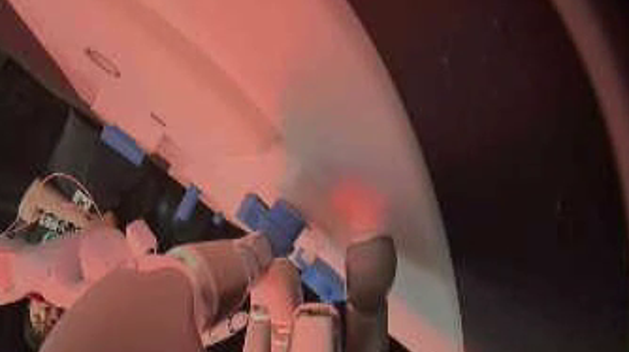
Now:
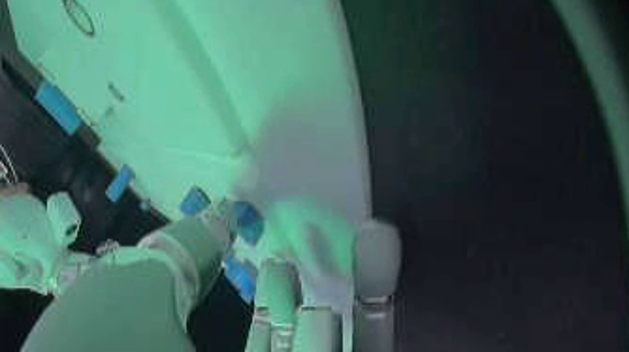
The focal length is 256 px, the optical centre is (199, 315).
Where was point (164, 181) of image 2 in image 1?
[227, 193]
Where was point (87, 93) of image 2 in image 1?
[138, 125]
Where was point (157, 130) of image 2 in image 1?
[202, 147]
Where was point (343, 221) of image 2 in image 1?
[390, 199]
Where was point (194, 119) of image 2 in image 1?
[223, 128]
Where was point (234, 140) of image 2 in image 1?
[261, 139]
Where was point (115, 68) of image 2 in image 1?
[150, 99]
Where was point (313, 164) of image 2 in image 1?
[341, 142]
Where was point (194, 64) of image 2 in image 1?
[203, 77]
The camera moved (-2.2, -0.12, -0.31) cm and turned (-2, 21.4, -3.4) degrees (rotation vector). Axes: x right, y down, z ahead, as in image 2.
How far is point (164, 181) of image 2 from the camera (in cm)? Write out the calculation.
Match in image 1: (227, 193)
Lens distortion: too large to triangulate
Depth by eye: about 22.7 cm
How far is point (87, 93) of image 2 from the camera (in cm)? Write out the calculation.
Match in image 1: (138, 125)
Lens distortion: too large to triangulate
Depth by eye: about 16.2 cm
